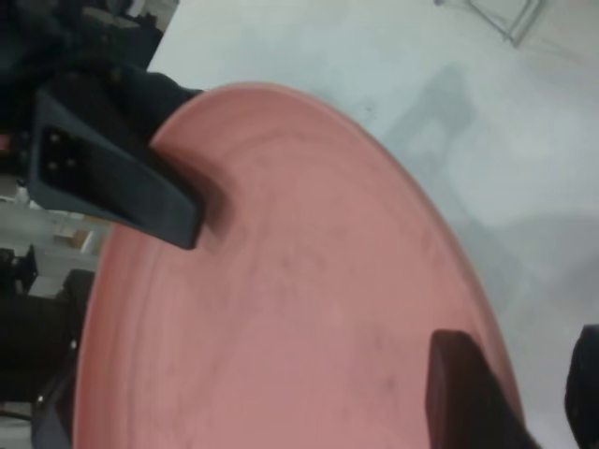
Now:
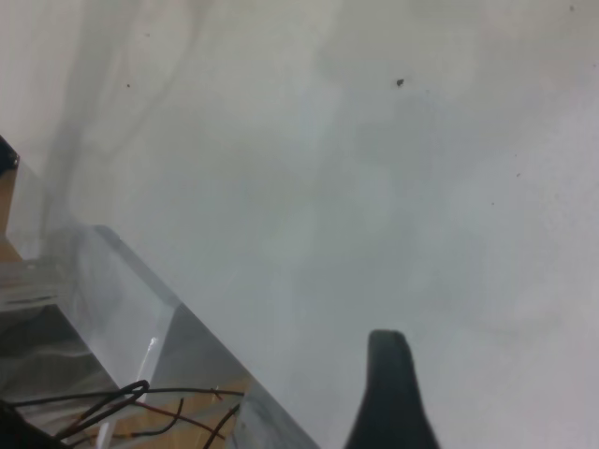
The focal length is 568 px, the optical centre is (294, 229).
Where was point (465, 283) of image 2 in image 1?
out of view
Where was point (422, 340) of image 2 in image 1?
out of view
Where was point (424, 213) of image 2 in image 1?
out of view
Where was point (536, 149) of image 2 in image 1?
out of view
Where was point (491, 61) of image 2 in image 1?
out of view
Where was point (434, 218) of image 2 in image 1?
out of view
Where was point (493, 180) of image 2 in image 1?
out of view
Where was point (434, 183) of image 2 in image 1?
out of view
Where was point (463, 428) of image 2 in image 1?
out of view
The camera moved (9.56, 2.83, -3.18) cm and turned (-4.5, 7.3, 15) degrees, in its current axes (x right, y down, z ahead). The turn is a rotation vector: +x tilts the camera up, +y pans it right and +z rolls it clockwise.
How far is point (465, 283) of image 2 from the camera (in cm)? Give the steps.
Match in image 1: out of view, so can't triangulate
Depth: about 31.1 cm
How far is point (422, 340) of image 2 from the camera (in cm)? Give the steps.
Match in image 1: out of view, so can't triangulate
Depth: about 33.1 cm
